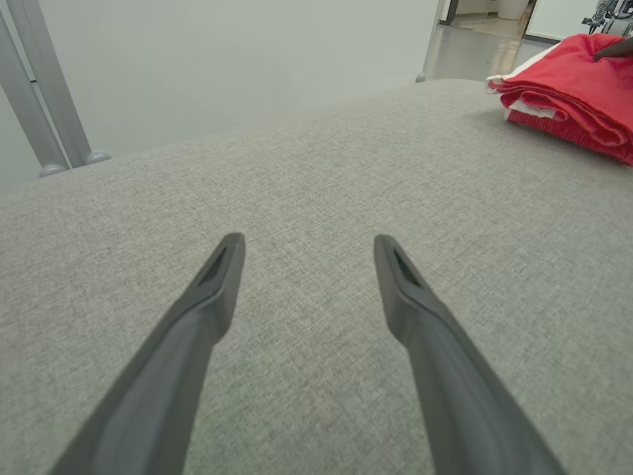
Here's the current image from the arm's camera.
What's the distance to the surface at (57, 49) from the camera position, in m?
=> 0.404
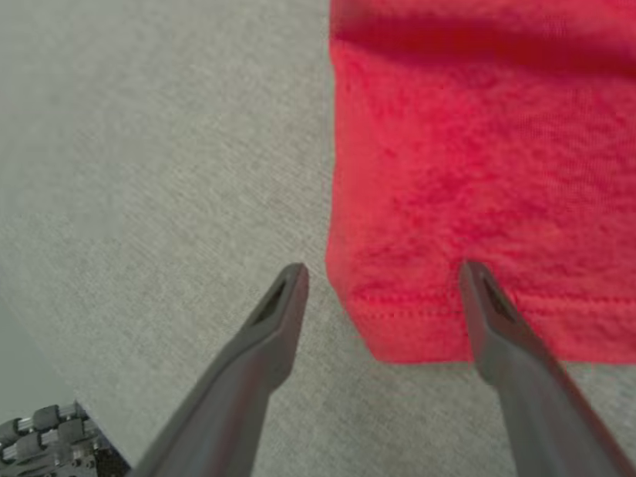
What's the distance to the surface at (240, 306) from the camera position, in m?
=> 0.147
